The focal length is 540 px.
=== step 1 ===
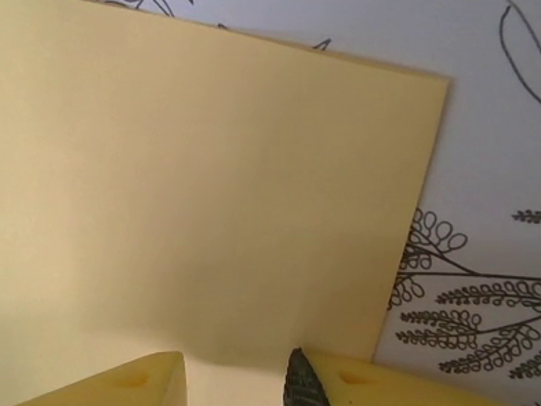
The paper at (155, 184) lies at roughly 9.2 cm from the camera.
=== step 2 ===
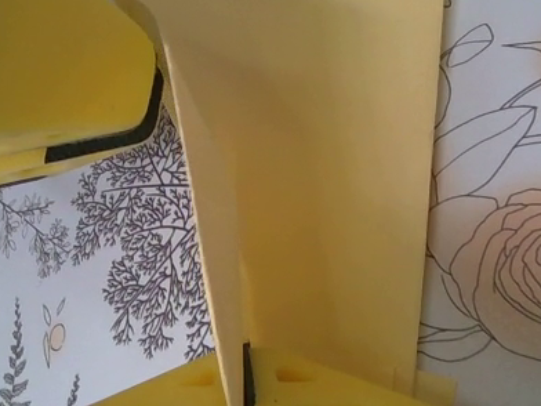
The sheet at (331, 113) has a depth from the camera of 11.4 cm.
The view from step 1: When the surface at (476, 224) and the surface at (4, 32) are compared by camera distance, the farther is the surface at (4, 32).
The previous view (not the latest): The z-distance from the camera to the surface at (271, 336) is 9.3 cm.
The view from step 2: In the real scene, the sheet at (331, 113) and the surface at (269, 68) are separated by 2.3 cm, point to point.
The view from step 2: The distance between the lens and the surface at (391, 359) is 9.4 cm.
